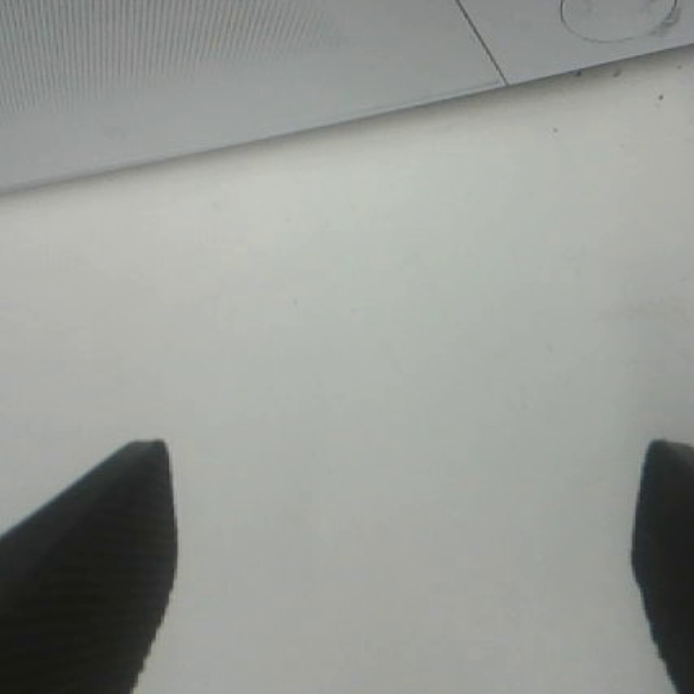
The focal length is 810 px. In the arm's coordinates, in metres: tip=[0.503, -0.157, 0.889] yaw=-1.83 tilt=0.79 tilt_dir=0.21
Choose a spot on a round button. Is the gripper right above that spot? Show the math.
Round button: at (621, 4)
Where the gripper would land: (599, 535)
Error right in the picture: about 0.026 m
Error up in the picture: about 0.158 m
Picture right, in the arm's axes = (cos(yaw), sin(yaw)) = (cos(-1.83), sin(-1.83)) = (-0.256, -0.967)
Picture up, in the arm's axes = (-sin(yaw), cos(yaw)) = (0.967, -0.256)
Move = error right * picture right + error up * picture up = 0.026 * (-0.256, -0.967) + 0.158 * (0.967, -0.256) = (0.146, -0.066) m
Goal = tip + move = (0.503, -0.157) + (0.146, -0.066) = (0.649, -0.223) m
Distance to move = sqrt(0.146^2 + (-0.066)^2) = 0.160 m
Lined up (within 0.02 m)? 0.160 >= 0.02, so no
